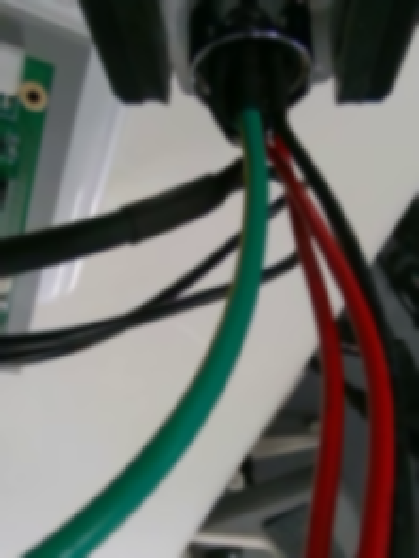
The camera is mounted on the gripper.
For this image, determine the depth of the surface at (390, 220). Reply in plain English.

Along the camera's viewing axis, the surface at (390, 220) is 0.405 m out.

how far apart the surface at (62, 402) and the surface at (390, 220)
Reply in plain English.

The Euclidean distance from the surface at (62, 402) to the surface at (390, 220) measures 0.344 m.

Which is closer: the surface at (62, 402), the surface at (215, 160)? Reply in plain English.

Out of the surface at (62, 402) and the surface at (215, 160), closest to the camera is the surface at (215, 160).

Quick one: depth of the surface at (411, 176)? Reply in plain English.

The camera sees the surface at (411, 176) at a depth of 0.383 m.

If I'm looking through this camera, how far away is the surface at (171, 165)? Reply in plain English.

Seen from the camera, the surface at (171, 165) lies at a depth of 0.349 m.

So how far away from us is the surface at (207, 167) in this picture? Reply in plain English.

The camera sees the surface at (207, 167) at a depth of 0.354 m.

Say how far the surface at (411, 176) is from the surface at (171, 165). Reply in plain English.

The distance of the surface at (411, 176) from the surface at (171, 165) is about 0.190 m.

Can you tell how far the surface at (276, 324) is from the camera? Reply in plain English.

The surface at (276, 324) has a depth from the camera of 0.453 m.

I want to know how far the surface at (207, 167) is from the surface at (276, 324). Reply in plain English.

Between the surface at (207, 167) and the surface at (276, 324), the distance is 0.170 m.

